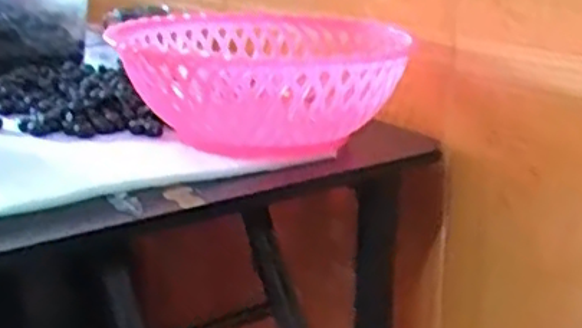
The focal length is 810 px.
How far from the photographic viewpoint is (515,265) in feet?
2.841

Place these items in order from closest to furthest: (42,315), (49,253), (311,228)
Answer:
(49,253) → (42,315) → (311,228)

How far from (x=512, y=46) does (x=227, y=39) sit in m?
0.377

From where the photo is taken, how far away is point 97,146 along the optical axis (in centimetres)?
87.9

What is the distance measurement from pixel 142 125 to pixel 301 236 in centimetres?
73.1

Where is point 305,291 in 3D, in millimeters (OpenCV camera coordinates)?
(28, 247, 1565)

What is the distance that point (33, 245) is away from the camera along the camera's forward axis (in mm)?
627

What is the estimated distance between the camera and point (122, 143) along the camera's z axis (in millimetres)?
895

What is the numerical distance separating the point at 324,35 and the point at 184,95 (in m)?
0.264

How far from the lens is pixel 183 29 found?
99.9 cm

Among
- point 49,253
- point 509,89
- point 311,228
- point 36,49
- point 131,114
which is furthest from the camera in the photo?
point 311,228

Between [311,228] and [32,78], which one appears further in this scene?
[311,228]

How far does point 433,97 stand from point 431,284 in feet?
0.724

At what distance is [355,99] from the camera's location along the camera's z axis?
755mm

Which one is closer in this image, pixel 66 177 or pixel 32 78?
pixel 66 177

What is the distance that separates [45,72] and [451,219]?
589 millimetres

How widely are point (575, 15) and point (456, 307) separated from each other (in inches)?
14.81

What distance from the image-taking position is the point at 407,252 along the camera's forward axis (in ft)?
2.942

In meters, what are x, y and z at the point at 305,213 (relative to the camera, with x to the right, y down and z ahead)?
(0.028, 0.097, 1.584)

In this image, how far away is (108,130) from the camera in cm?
88.1

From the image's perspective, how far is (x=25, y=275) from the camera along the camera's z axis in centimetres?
65.0

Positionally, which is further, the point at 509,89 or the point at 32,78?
the point at 32,78

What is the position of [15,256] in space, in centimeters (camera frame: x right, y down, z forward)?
(-20.9, 7.0, 62.0)
